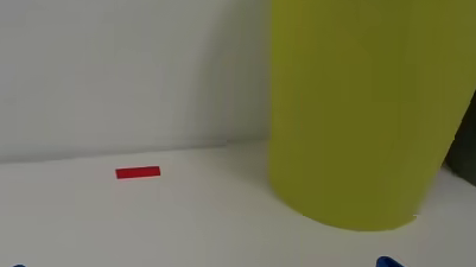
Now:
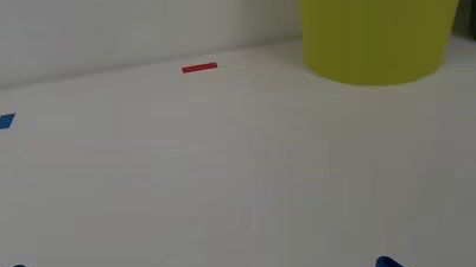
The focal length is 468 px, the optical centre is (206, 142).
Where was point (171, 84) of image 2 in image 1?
[99, 197]
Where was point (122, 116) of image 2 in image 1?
[29, 247]
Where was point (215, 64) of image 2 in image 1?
[157, 170]
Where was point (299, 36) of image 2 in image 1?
[257, 140]
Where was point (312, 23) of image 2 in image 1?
[282, 145]
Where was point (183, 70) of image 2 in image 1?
[116, 174]
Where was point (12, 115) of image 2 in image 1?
out of view
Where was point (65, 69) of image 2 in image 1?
out of view
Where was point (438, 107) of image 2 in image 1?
out of view
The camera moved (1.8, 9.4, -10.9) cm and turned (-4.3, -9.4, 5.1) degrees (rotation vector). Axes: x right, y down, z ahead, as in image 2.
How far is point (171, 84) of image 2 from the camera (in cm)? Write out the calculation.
Match in image 1: (99, 197)
Lens distortion: small
Without the rotation = (99, 197) rotated by (4.3, 9.4, -5.1) degrees = (181, 166)
Disparity in y = 166 - 84 = 82 px
Pixels from centre = 166 - 142 = 24 px
Depth = (focal length * move down - pixels from centre * move ahead) / disparity = (468 * 9.4 - 24 * (-10.9)) / 82 = (4399.2 - (-261.6)) / 82 = 4660.8 / 82 = 56.8 cm
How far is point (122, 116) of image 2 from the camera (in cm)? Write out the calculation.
Match in image 1: (29, 247)
Lens distortion: small
Without the rotation = (29, 247) rotated by (4.3, 9.4, -5.1) degrees = (122, 218)
Disparity in y = 218 - 116 = 102 px
Pixels from centre = 218 - 142 = 76 px
Depth = (focal length * move down - pixels from centre * move ahead) / disparity = (468 * 9.4 - 76 * (-10.9)) / 102 = (4399.2 - (-828.4)) / 102 = 5227.6 / 102 = 51.3 cm
